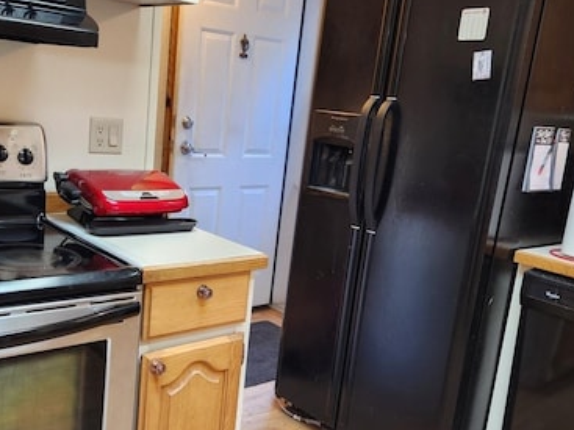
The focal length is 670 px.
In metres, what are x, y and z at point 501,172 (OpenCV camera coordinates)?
(0.64, -0.12, 2.08)

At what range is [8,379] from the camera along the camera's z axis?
4.37ft

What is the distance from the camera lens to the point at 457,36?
216 cm

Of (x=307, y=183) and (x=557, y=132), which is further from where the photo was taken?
(x=307, y=183)

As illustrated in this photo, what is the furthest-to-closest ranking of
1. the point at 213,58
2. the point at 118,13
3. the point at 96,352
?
the point at 213,58 → the point at 118,13 → the point at 96,352

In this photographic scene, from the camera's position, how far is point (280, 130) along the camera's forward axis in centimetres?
388

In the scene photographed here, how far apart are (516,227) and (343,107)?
73 cm

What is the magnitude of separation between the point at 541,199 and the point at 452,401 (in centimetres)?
72

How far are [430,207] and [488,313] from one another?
1.28 ft

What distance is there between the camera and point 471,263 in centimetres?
213

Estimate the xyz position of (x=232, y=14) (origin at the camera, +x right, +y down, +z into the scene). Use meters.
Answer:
(-0.29, -1.02, 3.48)

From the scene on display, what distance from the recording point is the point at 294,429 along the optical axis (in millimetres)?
2682

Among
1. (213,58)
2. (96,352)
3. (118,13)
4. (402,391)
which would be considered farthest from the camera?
(213,58)

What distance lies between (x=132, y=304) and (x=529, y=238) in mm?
1405

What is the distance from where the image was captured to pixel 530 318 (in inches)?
86.2

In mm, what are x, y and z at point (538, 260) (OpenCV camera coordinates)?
(781, 145, 2150)

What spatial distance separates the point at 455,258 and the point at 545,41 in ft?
2.27

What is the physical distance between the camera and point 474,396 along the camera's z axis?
2245mm

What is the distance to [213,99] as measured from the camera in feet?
11.5

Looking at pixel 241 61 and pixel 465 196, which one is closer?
pixel 465 196

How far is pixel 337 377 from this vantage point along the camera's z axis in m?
2.52

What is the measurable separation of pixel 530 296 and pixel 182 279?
3.92 feet

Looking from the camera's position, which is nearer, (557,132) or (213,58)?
(557,132)
